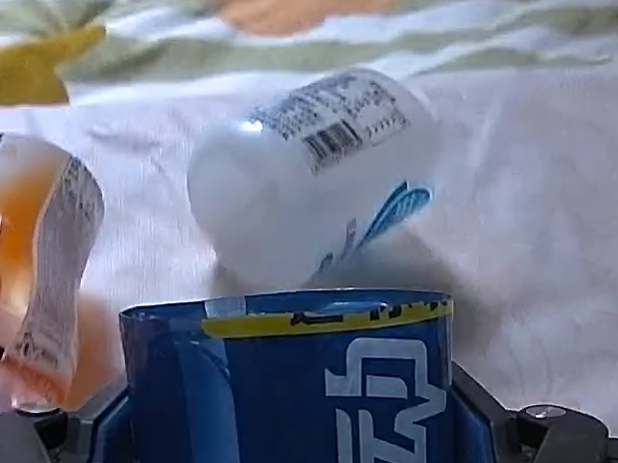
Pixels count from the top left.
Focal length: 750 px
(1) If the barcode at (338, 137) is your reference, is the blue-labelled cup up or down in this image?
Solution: down
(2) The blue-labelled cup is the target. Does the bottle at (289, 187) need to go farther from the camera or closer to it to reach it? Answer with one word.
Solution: closer
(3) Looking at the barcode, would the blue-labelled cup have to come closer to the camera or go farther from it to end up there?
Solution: farther
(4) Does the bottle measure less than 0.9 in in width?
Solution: no
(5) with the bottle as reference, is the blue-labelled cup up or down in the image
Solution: down
